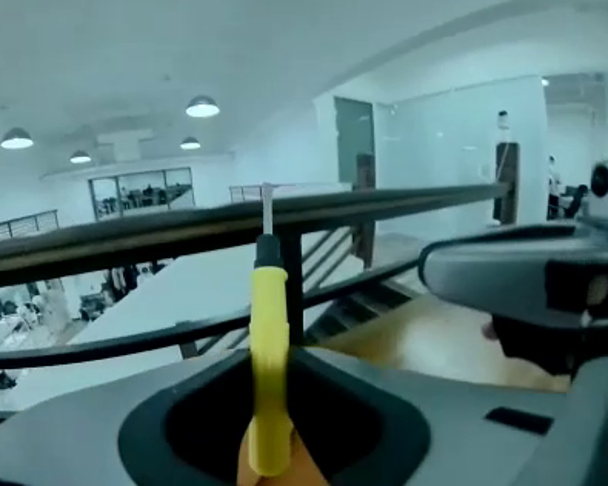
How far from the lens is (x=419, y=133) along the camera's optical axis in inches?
138.88

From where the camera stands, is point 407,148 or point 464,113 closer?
point 464,113

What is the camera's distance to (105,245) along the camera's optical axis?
25.1cm

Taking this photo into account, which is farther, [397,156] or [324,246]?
[397,156]

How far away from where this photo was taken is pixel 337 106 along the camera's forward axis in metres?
3.208

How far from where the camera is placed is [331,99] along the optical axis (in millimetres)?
3123

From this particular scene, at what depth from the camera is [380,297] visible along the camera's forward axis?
1826 millimetres

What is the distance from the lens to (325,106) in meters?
3.094

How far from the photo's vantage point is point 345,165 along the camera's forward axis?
11.355 feet

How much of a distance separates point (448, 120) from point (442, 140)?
0.322 meters

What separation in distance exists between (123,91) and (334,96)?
3300 millimetres

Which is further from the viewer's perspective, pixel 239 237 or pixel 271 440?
pixel 239 237

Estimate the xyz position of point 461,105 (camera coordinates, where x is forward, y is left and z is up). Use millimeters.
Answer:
(2869, -2384, 1996)

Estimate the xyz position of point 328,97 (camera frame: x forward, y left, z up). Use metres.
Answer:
(3.086, -0.410, 2.126)

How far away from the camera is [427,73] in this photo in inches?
118.19

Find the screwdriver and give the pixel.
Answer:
(268, 312)

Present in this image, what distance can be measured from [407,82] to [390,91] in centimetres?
37.1

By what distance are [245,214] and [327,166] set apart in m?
3.156
